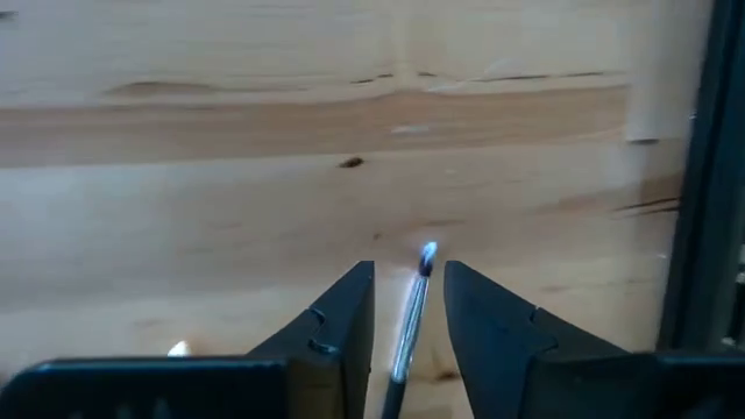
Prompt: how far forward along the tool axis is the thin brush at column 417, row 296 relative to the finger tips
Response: Close to 0.018 meters.

